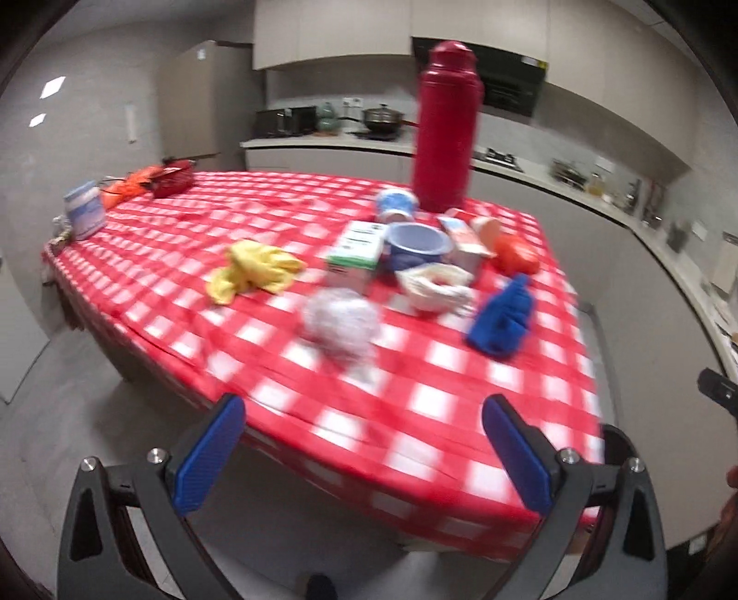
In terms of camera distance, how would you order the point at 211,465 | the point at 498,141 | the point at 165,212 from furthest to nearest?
the point at 498,141
the point at 165,212
the point at 211,465

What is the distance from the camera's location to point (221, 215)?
0.51 metres

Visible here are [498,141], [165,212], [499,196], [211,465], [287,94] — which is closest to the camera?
[211,465]

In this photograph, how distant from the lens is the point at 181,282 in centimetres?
34.1

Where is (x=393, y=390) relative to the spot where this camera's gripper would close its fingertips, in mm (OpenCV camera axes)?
(29, 30, 105)

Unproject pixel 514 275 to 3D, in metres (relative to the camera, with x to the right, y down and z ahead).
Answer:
(0.219, -0.055, 0.354)

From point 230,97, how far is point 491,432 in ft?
8.67

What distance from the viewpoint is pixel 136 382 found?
113.1cm

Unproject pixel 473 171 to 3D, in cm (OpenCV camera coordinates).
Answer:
(69.2, -87.0, 146.0)

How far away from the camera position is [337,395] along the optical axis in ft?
0.76

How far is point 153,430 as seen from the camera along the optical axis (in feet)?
3.15

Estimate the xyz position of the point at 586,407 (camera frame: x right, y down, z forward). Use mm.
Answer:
(234, 95, 210)

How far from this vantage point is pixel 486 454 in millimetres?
188

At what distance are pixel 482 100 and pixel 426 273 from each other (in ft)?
6.84

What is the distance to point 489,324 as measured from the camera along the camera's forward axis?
0.27 m

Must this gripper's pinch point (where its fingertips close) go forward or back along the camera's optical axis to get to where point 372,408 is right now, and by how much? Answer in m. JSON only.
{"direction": "forward", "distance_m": 0.091}

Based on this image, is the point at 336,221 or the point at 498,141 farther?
the point at 498,141

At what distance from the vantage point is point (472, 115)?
1.287 ft

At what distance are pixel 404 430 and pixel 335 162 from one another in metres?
1.95

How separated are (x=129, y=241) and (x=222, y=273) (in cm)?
38.1

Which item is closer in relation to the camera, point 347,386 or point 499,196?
point 347,386

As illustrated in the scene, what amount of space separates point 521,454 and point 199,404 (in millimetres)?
274

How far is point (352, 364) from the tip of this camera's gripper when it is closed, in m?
0.12

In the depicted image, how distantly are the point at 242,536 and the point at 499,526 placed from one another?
0.99m

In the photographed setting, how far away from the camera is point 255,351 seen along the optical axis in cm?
26.0

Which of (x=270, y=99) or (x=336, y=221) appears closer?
(x=336, y=221)

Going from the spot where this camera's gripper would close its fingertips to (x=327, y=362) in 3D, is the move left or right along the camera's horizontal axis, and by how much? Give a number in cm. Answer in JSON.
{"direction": "left", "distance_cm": 3.0}
